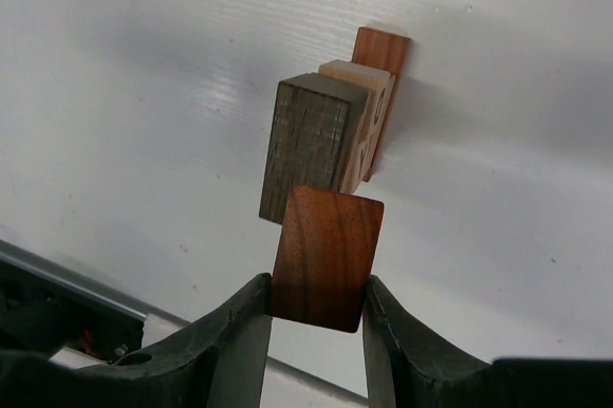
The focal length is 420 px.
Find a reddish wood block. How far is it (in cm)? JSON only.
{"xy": [326, 246], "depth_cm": 13.0}
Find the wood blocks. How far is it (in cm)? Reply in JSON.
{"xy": [312, 142], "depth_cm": 16.1}
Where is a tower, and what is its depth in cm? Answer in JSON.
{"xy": [334, 119], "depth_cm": 15.5}
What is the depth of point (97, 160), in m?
0.346
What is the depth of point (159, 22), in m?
0.279
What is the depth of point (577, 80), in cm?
22.8
